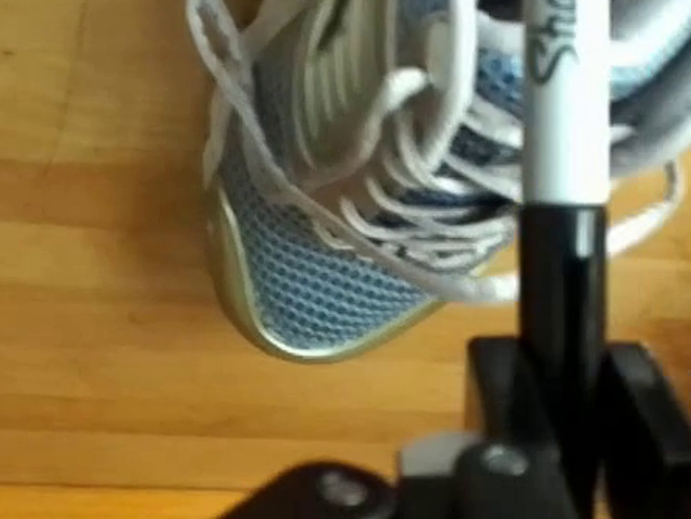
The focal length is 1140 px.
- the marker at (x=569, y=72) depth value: 15.4 centimetres.
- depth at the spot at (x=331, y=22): 26.2 centimetres.
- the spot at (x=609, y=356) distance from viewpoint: 15.9 centimetres.
